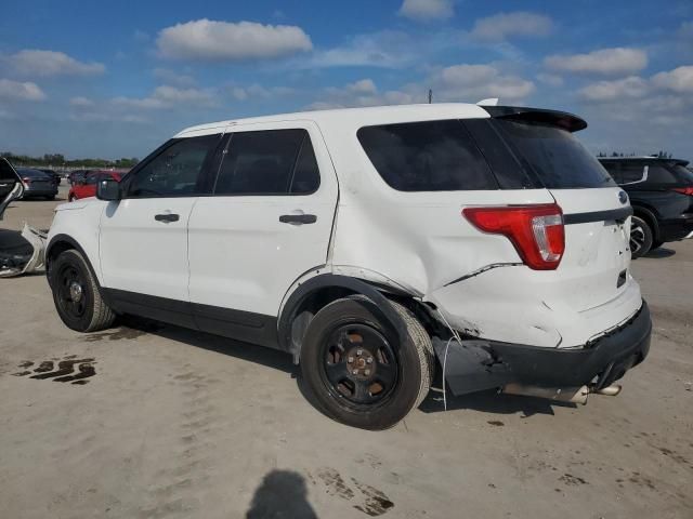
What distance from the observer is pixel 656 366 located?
4.55 m

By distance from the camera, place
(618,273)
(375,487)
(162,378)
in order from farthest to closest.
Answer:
(162,378) → (618,273) → (375,487)

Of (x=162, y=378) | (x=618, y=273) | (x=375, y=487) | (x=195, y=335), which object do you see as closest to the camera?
(x=375, y=487)

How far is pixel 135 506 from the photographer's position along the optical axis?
8.50ft

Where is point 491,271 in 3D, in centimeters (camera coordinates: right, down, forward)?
(73, 6, 281)

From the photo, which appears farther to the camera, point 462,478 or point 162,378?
point 162,378

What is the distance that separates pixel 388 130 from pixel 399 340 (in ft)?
4.06

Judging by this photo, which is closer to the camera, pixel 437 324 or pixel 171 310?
pixel 437 324

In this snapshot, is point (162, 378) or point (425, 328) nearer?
point (425, 328)

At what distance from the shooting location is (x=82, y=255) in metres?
4.97

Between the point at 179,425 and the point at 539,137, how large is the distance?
108 inches

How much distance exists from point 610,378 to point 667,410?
1.16 metres

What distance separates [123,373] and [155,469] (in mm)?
1494

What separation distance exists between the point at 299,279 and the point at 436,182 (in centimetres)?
106

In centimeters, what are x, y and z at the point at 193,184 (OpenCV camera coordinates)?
(-116, -57, 418)

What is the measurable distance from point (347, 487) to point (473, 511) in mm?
620

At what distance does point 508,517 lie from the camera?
8.38 feet

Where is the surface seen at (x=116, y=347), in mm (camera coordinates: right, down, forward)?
(-1994, 765, 4797)

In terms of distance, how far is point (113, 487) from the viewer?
8.96ft

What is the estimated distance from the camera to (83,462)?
2.95 metres

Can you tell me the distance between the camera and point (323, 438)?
3234mm

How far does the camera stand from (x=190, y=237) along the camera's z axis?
13.3 feet

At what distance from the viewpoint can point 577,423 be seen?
350 centimetres
